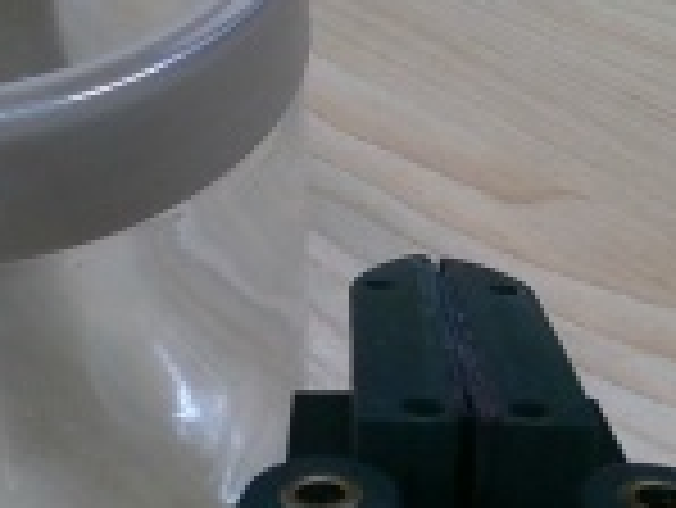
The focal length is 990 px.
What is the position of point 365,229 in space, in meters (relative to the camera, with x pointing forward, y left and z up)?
(0.213, -0.006, 0.005)

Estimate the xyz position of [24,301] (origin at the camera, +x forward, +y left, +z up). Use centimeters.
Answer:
(11.1, 3.5, -0.5)

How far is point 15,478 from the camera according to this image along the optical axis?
0.136 m

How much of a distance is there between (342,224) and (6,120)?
127 mm

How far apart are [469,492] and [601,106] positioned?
181mm

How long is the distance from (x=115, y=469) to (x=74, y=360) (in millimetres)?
25

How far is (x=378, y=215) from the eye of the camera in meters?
0.216

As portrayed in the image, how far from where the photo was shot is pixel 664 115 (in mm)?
242

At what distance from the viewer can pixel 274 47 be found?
0.112 meters

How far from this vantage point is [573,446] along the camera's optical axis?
3.09 inches

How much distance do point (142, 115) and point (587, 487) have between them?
0.180 ft

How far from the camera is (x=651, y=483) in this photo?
0.074m

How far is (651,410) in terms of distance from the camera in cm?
18.1

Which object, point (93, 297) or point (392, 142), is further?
point (392, 142)

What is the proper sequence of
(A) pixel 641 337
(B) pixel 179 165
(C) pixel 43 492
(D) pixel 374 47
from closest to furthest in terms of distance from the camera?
(B) pixel 179 165, (C) pixel 43 492, (A) pixel 641 337, (D) pixel 374 47

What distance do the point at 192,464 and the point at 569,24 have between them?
17.6cm

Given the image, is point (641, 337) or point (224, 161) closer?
point (224, 161)

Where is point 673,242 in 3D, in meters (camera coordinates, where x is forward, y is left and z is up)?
(0.212, -0.072, 0.002)

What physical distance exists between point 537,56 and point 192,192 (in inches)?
6.73

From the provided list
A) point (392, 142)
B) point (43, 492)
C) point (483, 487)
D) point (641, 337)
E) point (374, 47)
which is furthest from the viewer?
point (374, 47)

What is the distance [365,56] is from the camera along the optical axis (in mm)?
257

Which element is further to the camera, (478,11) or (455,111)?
(478,11)

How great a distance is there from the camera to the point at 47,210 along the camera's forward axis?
0.098m
